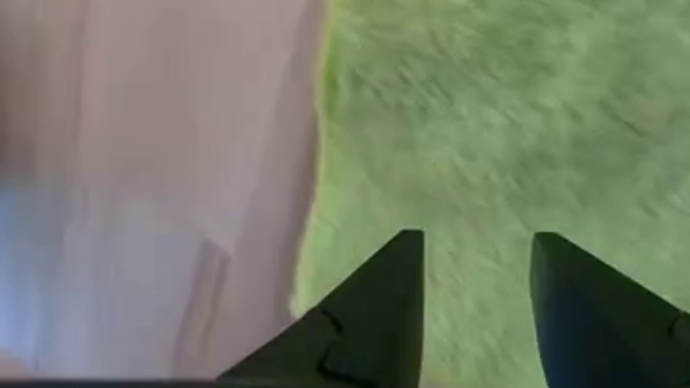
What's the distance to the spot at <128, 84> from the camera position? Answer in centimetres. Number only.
17.8
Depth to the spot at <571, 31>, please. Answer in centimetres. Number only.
10.9
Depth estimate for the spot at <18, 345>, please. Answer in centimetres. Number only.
26.7
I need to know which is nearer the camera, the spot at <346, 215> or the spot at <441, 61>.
spot at <441, 61>
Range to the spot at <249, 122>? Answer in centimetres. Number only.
16.0
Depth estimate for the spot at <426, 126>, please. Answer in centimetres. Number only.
13.3
